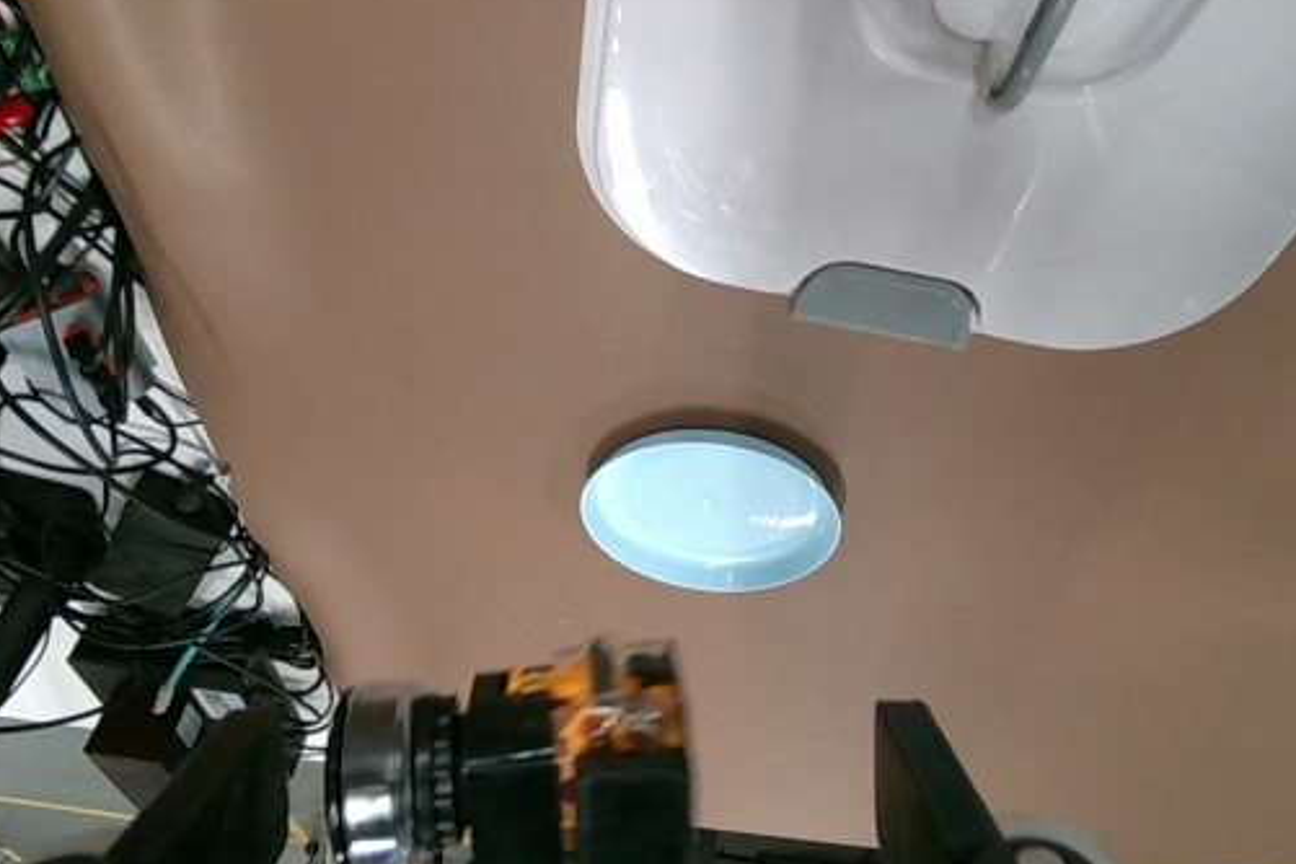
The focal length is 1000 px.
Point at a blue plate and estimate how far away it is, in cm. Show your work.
Pixel: (707, 510)
Endpoints: (583, 510), (836, 510)
Apparent span = 836 - 583 = 253 px
Real span ~ 18.0 cm
Distance = focal length * real span / apparent span = 1000 * 18.0 / 253 = 71.1 cm
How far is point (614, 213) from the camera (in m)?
0.345
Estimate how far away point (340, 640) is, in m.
0.961
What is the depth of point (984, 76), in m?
0.289
